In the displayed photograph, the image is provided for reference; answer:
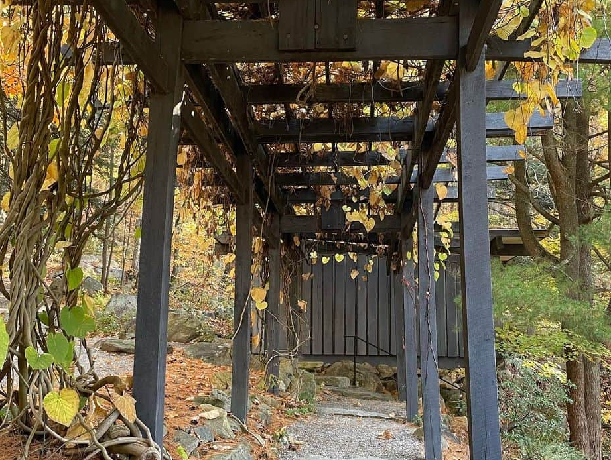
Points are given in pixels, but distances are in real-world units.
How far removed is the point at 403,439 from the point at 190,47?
389 centimetres

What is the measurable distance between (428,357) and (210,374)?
237 cm

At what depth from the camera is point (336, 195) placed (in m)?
5.57

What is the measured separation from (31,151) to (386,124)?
2.45m

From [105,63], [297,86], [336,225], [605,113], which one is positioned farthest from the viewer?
[605,113]

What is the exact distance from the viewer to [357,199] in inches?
213

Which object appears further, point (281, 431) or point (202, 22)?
point (281, 431)

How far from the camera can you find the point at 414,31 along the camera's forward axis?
2075mm

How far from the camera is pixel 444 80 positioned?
2965 mm

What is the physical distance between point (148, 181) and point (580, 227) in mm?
4925

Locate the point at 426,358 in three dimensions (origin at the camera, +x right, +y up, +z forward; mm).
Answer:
(901, -963, 3979)

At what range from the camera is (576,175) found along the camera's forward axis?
6573 millimetres

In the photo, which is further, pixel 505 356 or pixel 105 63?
pixel 505 356

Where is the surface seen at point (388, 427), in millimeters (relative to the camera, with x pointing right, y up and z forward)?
(810, -1934, 5197)

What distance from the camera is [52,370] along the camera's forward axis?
5.60 feet

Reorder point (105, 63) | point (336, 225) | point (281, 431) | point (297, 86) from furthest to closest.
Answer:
point (336, 225), point (281, 431), point (297, 86), point (105, 63)

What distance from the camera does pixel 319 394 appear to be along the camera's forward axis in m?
7.45

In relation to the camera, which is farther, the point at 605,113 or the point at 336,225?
the point at 605,113

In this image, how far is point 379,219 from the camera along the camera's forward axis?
576cm

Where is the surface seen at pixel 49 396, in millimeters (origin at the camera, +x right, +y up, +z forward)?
(-747, -487, 1539)

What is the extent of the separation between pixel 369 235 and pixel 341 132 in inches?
159

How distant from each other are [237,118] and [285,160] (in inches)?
51.7

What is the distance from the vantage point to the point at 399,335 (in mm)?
7396
